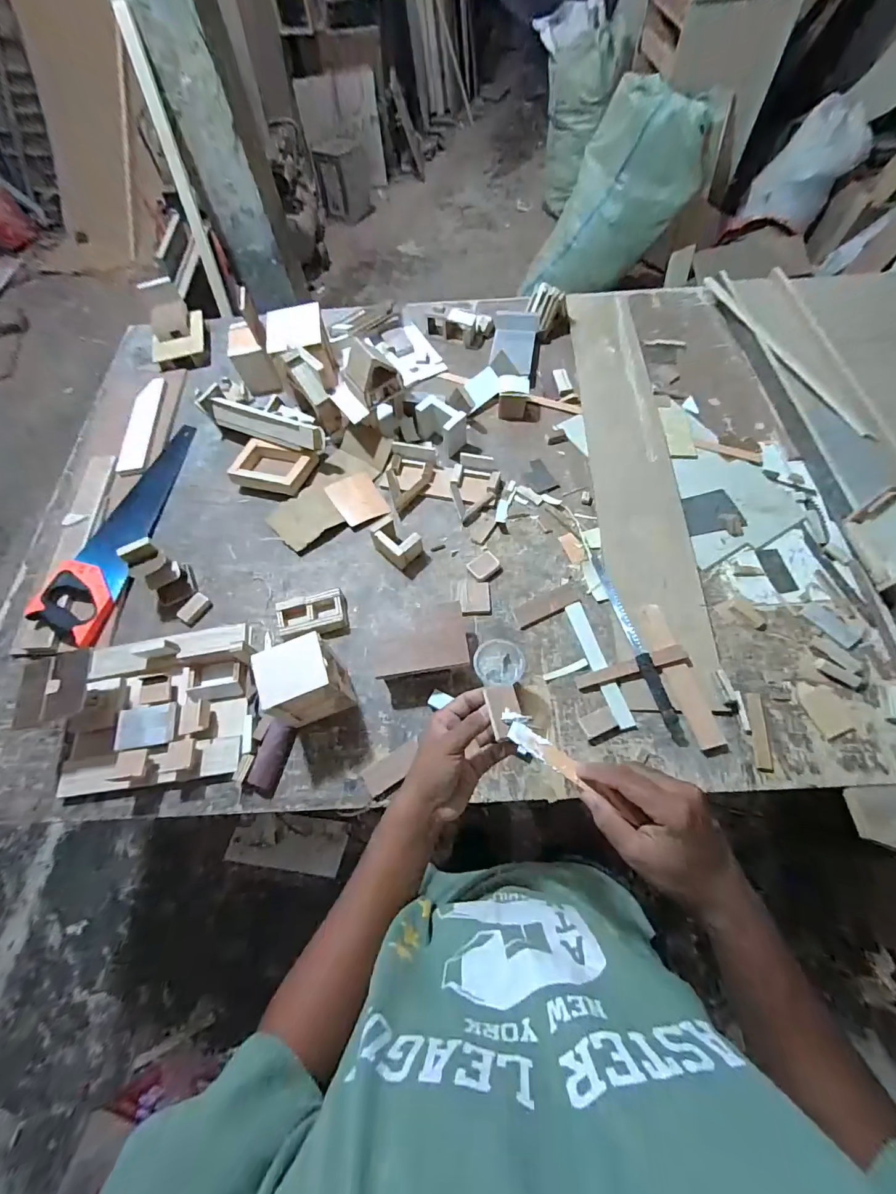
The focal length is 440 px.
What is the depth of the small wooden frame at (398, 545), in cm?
80.1
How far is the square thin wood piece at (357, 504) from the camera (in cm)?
87.8
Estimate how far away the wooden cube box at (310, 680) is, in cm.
64.7
